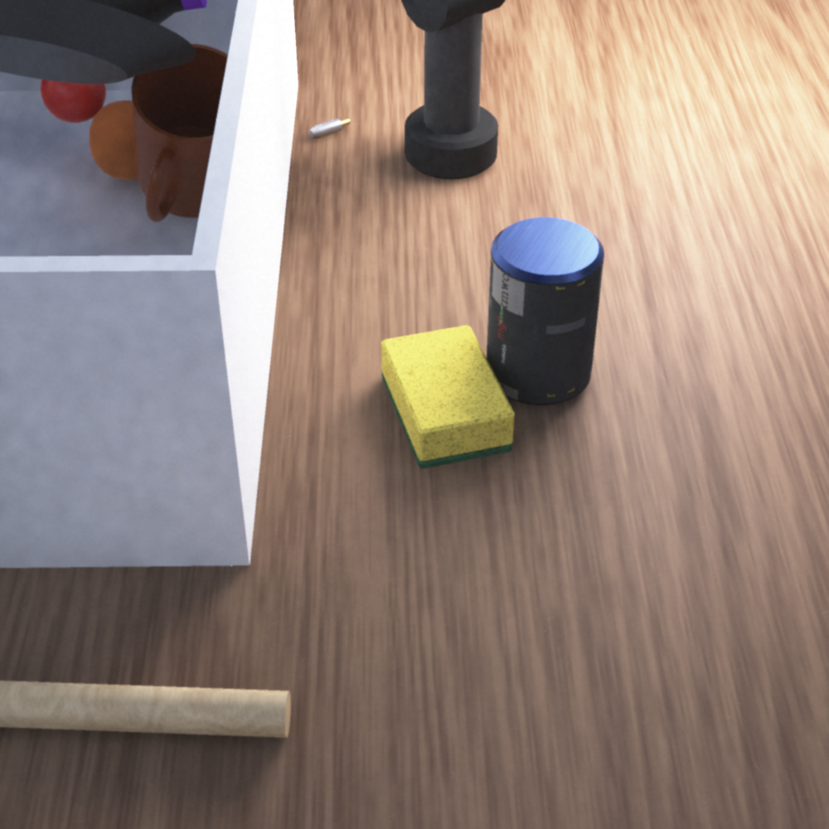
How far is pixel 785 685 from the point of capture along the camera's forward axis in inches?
31.13

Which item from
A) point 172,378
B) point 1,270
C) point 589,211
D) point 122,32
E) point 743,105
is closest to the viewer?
point 1,270

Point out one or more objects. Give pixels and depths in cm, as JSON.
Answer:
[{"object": "can", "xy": [544, 309], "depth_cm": 91.0}, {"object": "mug", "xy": [181, 114], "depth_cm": 113.5}]

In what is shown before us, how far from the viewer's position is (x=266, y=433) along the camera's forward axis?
0.948 m

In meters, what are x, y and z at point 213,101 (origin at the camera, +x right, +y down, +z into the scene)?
(-0.159, -0.248, 1.117)

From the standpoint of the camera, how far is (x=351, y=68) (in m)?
1.332

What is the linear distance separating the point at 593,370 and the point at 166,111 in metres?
0.406

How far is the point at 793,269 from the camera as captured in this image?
1089mm

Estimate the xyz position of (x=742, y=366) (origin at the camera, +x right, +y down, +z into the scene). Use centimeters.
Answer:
(23.3, -3.4, 100.1)

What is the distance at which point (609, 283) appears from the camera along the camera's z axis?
1.076m

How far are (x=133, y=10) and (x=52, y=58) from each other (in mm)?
208

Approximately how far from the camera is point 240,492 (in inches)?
32.19

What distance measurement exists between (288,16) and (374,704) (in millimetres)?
657

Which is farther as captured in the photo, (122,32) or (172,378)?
(122,32)

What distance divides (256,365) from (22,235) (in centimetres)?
31.4

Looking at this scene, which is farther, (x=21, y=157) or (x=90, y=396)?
(x=21, y=157)

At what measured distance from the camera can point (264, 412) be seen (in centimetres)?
96.4

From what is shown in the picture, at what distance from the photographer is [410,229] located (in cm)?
113.0
